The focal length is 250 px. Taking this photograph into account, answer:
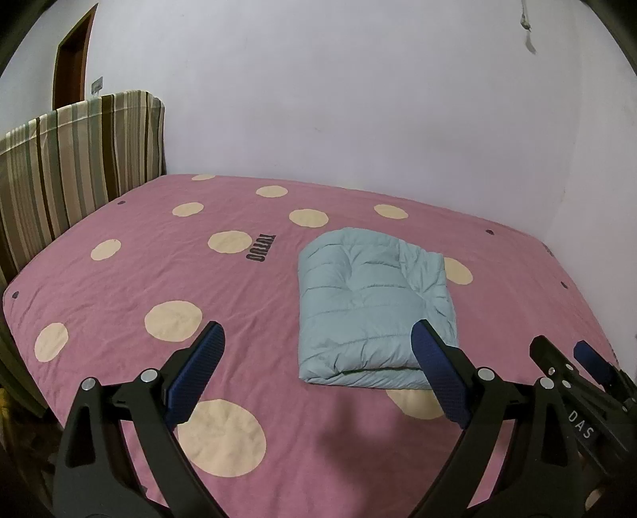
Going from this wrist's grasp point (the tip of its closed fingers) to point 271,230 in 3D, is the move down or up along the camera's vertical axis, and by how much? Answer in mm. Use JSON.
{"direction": "up", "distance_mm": 103}

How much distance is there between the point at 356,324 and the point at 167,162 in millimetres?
1279

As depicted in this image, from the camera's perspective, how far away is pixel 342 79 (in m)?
0.747

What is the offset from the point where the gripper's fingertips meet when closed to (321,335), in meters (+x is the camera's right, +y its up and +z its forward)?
(-0.001, -0.060, 0.162)

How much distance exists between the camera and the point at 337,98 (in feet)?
2.581

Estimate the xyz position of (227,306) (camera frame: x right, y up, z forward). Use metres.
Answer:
(-0.158, -0.081, 0.384)

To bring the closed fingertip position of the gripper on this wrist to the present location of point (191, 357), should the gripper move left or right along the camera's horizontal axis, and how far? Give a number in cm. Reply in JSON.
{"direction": "left", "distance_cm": 5.1}

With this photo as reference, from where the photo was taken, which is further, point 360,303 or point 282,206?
point 282,206

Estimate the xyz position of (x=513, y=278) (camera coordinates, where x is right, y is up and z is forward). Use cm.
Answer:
(54.1, -5.7, 53.8)

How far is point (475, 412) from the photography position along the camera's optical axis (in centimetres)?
5.4

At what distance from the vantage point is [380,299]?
327mm

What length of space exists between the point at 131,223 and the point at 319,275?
65.2 centimetres

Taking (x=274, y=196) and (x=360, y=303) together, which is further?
(x=274, y=196)

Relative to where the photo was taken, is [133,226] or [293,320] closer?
[293,320]

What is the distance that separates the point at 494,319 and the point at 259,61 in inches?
46.13

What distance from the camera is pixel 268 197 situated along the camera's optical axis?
0.793 m

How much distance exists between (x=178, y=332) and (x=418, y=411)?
1.193 ft

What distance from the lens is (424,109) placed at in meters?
0.736

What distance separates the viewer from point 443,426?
229 millimetres

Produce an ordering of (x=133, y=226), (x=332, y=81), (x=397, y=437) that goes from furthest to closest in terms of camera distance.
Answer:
1. (x=332, y=81)
2. (x=133, y=226)
3. (x=397, y=437)

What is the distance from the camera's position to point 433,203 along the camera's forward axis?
0.898 metres

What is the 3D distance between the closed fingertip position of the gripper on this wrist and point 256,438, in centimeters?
19.7

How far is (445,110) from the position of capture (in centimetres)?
71.7

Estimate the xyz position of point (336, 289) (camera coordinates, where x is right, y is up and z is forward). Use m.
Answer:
(0.021, -0.045, 0.348)

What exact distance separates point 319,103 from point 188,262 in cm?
74.2

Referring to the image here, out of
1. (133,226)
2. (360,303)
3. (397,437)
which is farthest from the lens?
(133,226)

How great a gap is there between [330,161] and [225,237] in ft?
1.785
